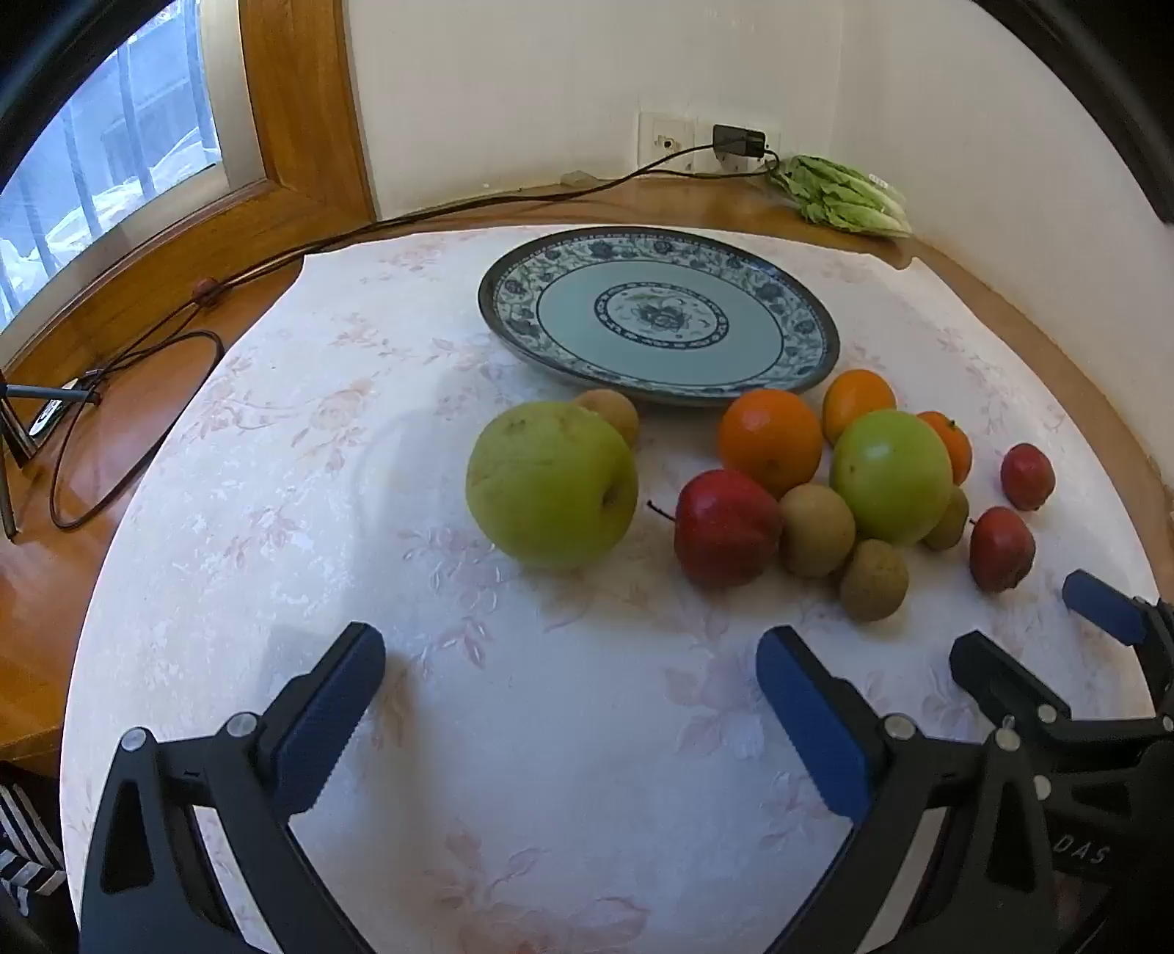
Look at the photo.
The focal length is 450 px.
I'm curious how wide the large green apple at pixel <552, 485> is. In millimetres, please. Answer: 43 millimeters
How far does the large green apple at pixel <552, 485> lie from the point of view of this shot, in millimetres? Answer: 100 millimeters
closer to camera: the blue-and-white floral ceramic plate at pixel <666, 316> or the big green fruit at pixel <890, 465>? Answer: the big green fruit
